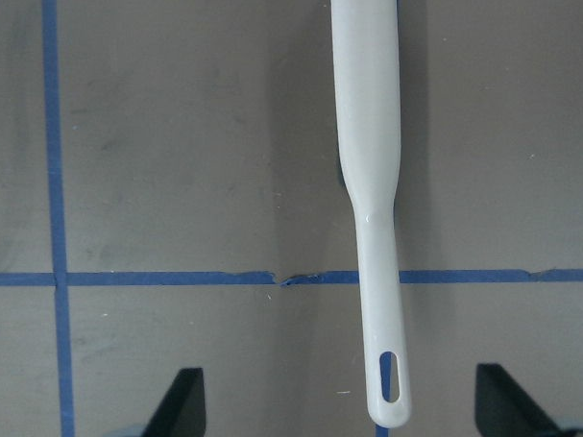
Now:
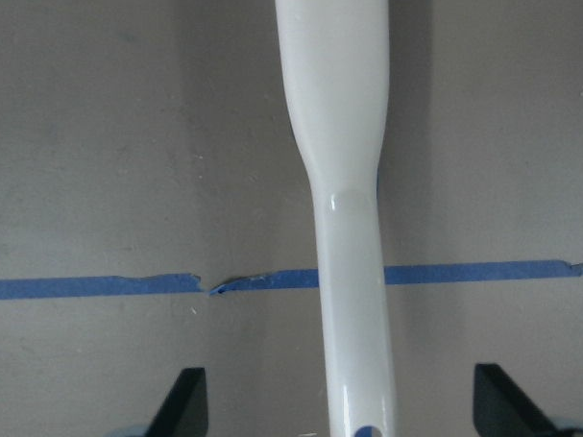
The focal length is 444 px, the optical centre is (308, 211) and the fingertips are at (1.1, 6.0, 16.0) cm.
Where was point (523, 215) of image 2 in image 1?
[494, 237]
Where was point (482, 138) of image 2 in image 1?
[463, 185]
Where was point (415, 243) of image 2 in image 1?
[419, 255]
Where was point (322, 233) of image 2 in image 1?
[361, 242]
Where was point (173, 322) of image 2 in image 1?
[255, 304]
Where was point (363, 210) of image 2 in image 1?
[386, 230]
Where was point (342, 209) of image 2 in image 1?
[374, 226]
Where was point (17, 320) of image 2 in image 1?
[152, 300]
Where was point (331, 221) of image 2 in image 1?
[368, 233]
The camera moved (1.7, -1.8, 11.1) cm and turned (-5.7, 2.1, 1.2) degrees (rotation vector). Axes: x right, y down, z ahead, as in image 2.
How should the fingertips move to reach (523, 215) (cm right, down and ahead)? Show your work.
In image 1: (494, 237)
Lens distortion: small
Without the rotation = (494, 237) rotated by (5.7, -2.1, -1.2) degrees = (475, 189)
Shift in x = 475 - 523 = -48 px
Pixels from centre = 475 - 308 = 167 px
Depth = (focal length · move right - pixels from centre · move ahead) / shift = (444 · 1.7 - 167 · 11.1) / (-48) = (754.8 - 1853.7) / (-48) = -1098.9 / (-48) = 22.9 cm
Right of the camera = (x - centre x) · depth / focal length = (523 - 308) · 22.9 / 444 = 11.1 cm
Down from the camera = (y - centre y) · depth / focal length = (215 - 211) · 22.9 / 444 = 0.2 cm
Offset = (right, down, depth) - fingertips = (11.1, 0.2, 22.9) - (1.1, 6.0, 16.0) = (10.0, -5.8, 6.9) cm
Is that point where the fingertips would close? no
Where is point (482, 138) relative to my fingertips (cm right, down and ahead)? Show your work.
In image 1: (463, 185)
Lens distortion: small
Without the rotation = (463, 185) rotated by (5.7, -2.1, -1.2) degrees = (446, 138)
Shift in x = 446 - 482 = -36 px
Pixels from centre = 446 - 308 = 138 px
Depth = (focal length · move right - pixels from centre · move ahead) / shift = (444 · 1.7 - 138 · 11.1) / (-36) = (754.8 - 1531.8) / (-36) = -777 / (-36) = 21.6 cm
Right of the camera = (x - centre x) · depth / focal length = (482 - 308) · 21.6 / 444 = 8.5 cm
Down from the camera = (y - centre y) · depth / focal length = (138 - 211) · 21.6 / 444 = -3.6 cm
Offset = (right, down, depth) - fingertips = (8.5, -3.6, 21.6) - (1.1, 6.0, 16.0) = (7.4, -9.6, 5.6) cm
Is that point where the fingertips would close? no
